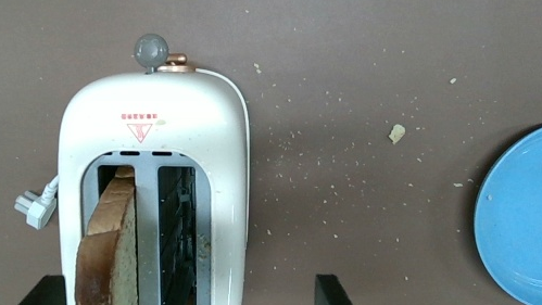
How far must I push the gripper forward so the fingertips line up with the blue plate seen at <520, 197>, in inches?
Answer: 10.1 inches
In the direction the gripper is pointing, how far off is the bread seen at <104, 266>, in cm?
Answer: 5.7 centimetres
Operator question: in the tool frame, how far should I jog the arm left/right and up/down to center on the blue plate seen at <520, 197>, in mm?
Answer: right by 317 millimetres; down by 33 millimetres
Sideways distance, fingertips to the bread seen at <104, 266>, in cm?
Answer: left by 5.0 centimetres
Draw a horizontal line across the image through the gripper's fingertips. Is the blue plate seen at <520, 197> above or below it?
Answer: above
